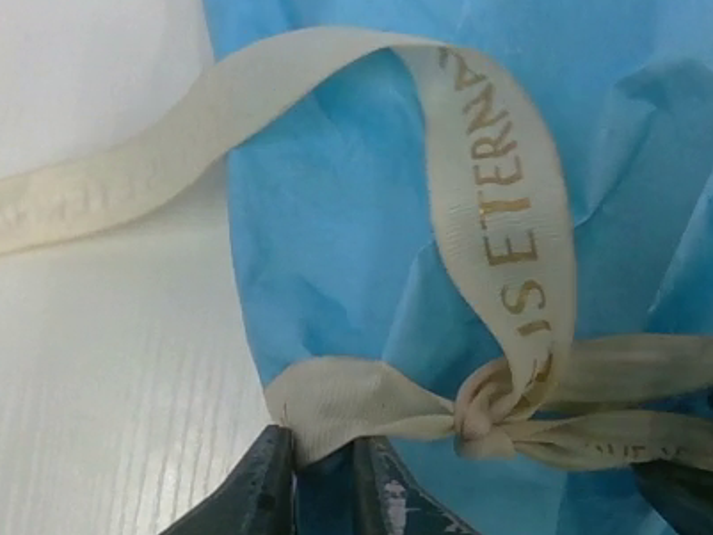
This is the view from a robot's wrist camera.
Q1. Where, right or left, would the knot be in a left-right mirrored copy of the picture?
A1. left

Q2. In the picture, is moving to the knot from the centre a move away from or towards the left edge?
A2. away from

